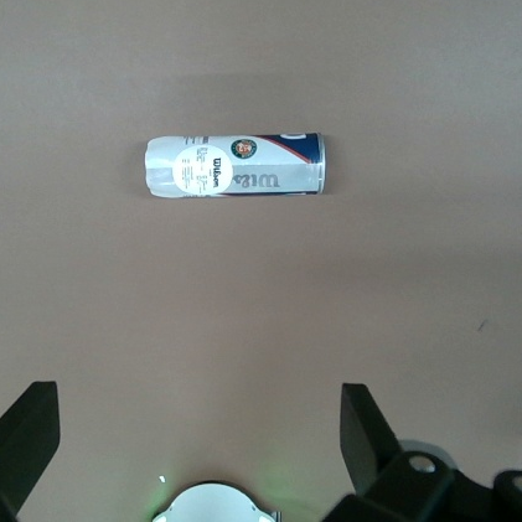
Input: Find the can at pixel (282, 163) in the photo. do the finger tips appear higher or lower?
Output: Lower
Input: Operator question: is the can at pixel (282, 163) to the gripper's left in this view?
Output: No
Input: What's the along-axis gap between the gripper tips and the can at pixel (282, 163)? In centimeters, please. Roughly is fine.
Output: 38 centimeters
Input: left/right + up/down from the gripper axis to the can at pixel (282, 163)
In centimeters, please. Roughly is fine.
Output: 7 centimeters right and 10 centimeters up
